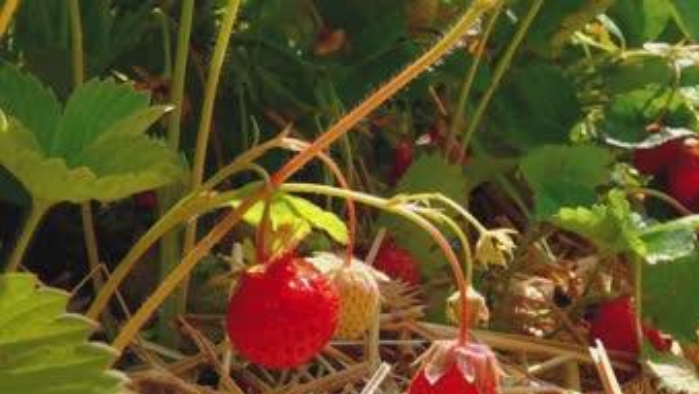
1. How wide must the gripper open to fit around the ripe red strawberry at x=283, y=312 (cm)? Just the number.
3.3
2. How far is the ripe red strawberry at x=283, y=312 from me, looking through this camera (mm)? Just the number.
646
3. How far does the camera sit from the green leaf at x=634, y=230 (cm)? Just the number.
83.1
